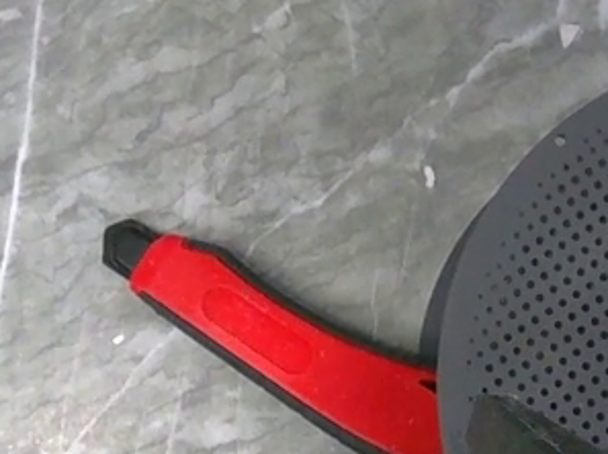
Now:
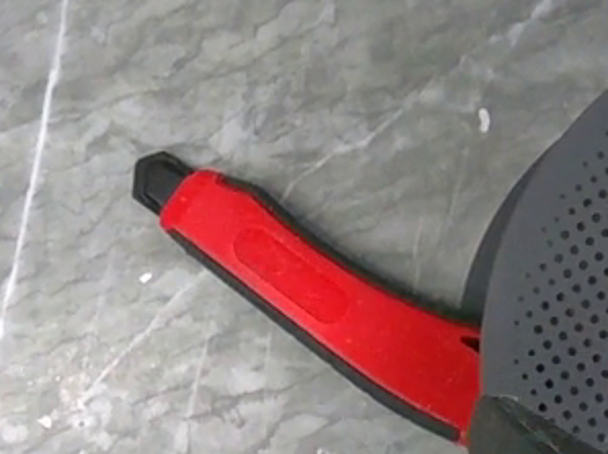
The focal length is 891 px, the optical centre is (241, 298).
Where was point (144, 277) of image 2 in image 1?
[117, 338]
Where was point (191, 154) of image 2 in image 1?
[157, 220]
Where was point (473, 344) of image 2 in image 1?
[431, 386]
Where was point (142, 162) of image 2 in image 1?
[110, 229]
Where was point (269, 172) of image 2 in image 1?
[231, 234]
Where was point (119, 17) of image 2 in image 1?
[83, 95]
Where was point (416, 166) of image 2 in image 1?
[369, 222]
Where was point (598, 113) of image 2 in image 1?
[530, 167]
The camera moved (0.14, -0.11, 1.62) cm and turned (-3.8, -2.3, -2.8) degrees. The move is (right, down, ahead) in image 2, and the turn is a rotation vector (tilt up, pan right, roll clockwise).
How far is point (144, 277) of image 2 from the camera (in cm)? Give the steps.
Same point in image 1: (117, 338)
Lens distortion: small
Without the rotation = (117, 338) rotated by (3.8, 2.3, 2.8) degrees = (153, 274)
Parallax in x = 153 − 144 = 9 px, too small to triangulate
Depth ≈ 31.8 cm
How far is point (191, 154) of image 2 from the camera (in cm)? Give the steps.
Same point in image 1: (157, 220)
Lens distortion: small
Without the rotation = (157, 220) rotated by (3.8, 2.3, 2.8) degrees = (198, 157)
Parallax in x = 198 − 191 = 7 px, too small to triangulate
Depth ≈ 31.8 cm
